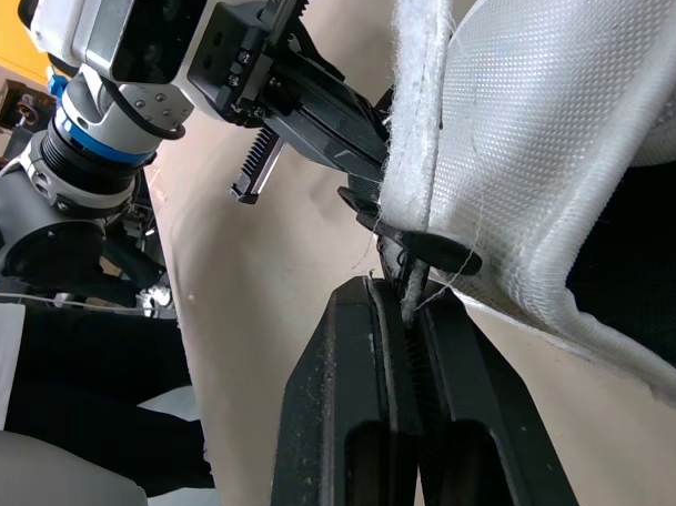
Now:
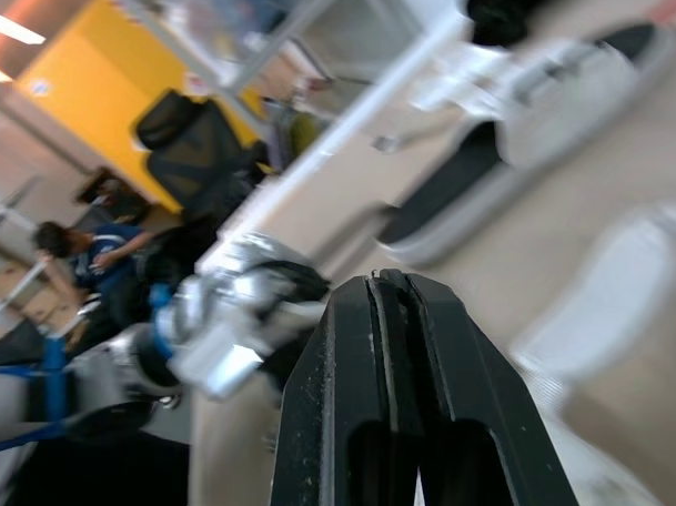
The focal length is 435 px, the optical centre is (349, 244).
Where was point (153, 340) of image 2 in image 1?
[64, 141]
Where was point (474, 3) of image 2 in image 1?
out of view
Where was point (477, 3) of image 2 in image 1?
out of view
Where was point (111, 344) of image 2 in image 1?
[21, 168]
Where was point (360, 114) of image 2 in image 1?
out of view
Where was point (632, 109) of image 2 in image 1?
out of view
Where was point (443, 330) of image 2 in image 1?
on the gripper
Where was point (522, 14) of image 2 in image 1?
out of view
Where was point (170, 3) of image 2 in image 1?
out of view
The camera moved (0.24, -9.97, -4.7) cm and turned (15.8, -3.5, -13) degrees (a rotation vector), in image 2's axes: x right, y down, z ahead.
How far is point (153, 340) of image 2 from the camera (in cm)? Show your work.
Match in image 1: (64, 141)
Lens distortion: small
Corrected for the turn = (64, 141) rotated by (-15.8, 3.5, 13) degrees = (126, 210)
Parallax in y = 210 - 340 = -130 px
Pixels from centre = 210 - 244 = -34 px
Depth = (focal length × move down - pixels from centre × move ahead) / parallax = (435 × (-9.97) - (-34) × (-4.7)) / (-130) = (-4336.95 - 159.8) / (-130) = -4496.75 / (-130) = 34.6 cm
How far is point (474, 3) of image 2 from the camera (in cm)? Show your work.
Match in image 1: out of view, so can't triangulate
Estimated depth ≈ 50.2 cm
